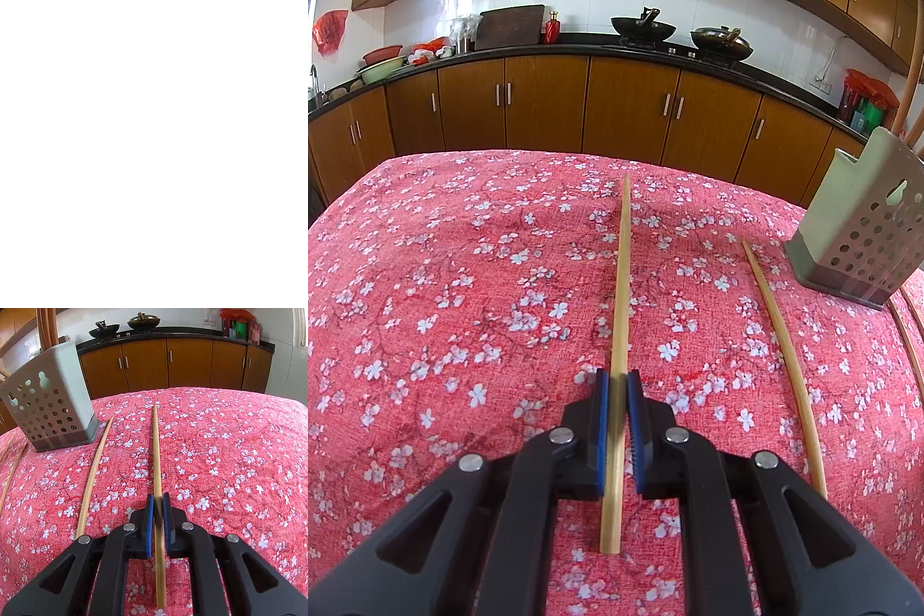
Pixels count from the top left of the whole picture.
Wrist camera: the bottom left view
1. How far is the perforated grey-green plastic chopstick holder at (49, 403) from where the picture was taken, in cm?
around 13.9 cm
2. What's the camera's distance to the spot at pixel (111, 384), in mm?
around 1192 mm
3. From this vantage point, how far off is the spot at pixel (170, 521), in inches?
around 3.3 in
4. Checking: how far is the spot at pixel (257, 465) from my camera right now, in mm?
around 143 mm
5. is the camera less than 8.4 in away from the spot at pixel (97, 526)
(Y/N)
Y
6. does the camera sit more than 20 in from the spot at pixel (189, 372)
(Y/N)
Y
